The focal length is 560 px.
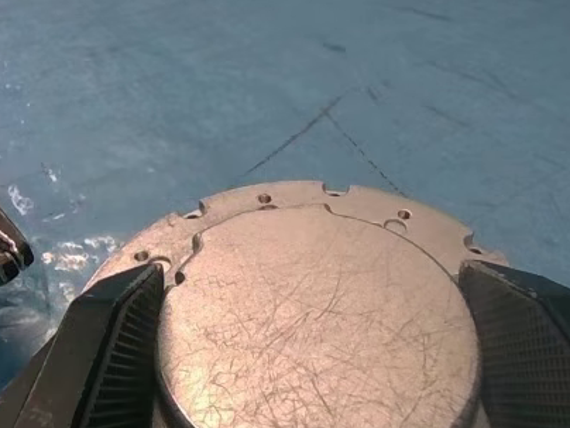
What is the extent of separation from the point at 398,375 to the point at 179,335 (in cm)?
3.7

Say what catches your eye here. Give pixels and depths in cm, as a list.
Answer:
- flat round grey metal disc (318, 353): 9.2 cm

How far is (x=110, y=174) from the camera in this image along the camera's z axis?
20.5 cm

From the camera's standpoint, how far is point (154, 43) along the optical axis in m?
0.289

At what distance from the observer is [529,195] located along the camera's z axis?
197 mm

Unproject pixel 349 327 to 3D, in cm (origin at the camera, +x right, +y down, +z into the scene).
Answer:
(1.1, 1.9, 9.6)

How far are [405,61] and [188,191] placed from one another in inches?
5.28

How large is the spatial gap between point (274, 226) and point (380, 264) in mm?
23

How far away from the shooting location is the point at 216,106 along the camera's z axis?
9.44 inches

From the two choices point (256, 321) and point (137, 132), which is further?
point (137, 132)

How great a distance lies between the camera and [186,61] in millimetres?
273

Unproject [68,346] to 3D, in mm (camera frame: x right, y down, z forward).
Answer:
(-29, 18, 73)

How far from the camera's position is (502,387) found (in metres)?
0.088

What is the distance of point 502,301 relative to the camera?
9.1 centimetres

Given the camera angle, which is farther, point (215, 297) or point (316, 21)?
point (316, 21)

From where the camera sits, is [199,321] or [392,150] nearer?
[199,321]

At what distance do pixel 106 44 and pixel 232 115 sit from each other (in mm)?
102

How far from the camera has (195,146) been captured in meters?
0.217
